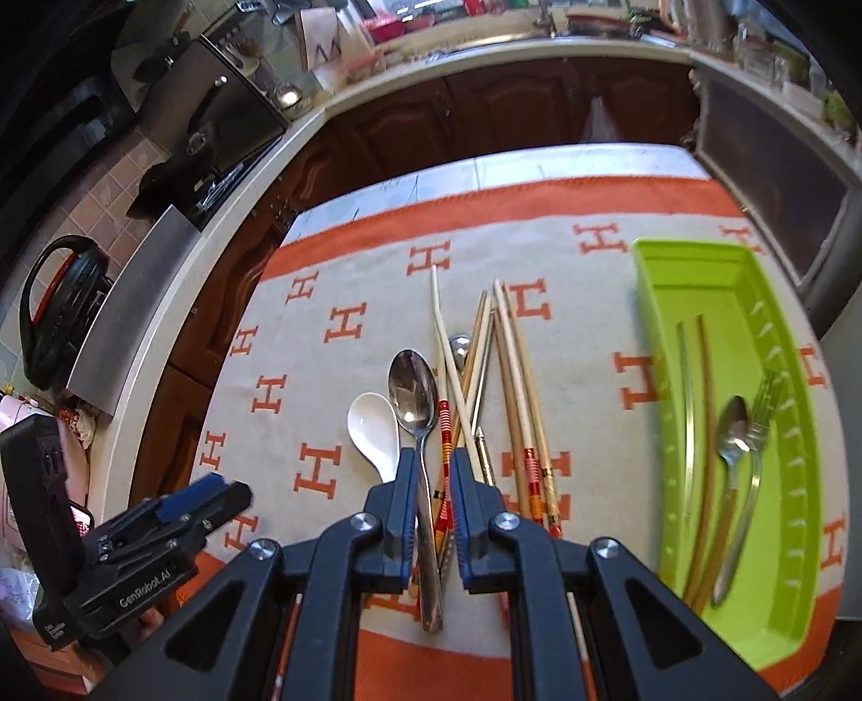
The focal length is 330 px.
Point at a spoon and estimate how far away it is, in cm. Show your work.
Location: (372, 427)
Edge pixels: (354, 444), (398, 430)
Size in the image = √((398 - 354)² + (444 - 430)²) = 46 px
Real size ≈ 3.6 cm
Distance from the camera = focal length · real size / size in the image = 330 · 3.6 / 46 = 25.8 cm
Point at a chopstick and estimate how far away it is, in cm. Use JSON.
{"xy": [531, 463], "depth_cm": 19.8}
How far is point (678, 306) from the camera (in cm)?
20.7
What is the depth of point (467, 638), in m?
0.160
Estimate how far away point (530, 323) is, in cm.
25.2
